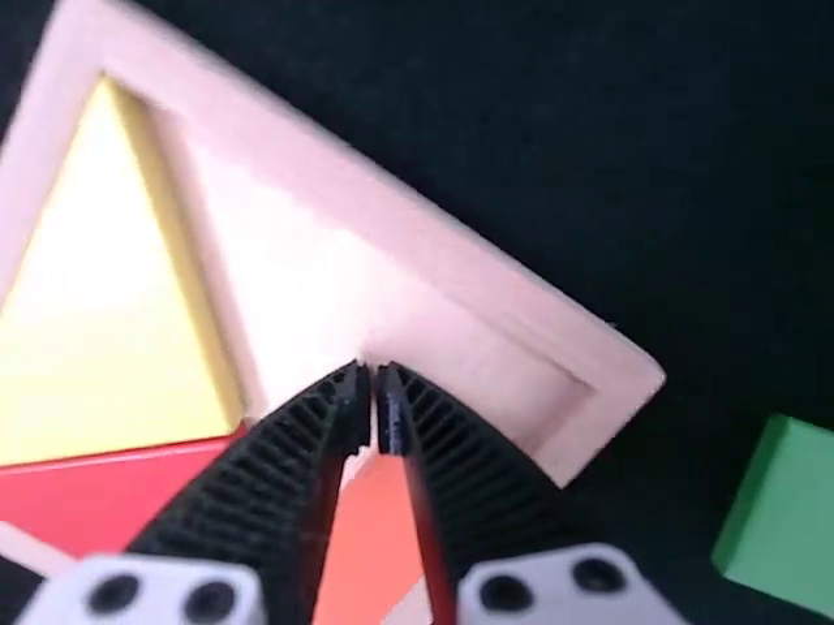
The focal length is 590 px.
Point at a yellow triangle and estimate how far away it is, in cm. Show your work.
Location: (106, 314)
Edge pixels: (77, 128), (123, 449)
Apparent span = sqrt((123 - 77)**2 + (449 - 128)**2) = 324 px
Actual span ~ 6.8 cm
Distance from the camera = focal length * actual span / apparent span = 590 * 6.8 / 324 = 12.4 cm
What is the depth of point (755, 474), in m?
0.123
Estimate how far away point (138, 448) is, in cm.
13.1
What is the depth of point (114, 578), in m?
0.074
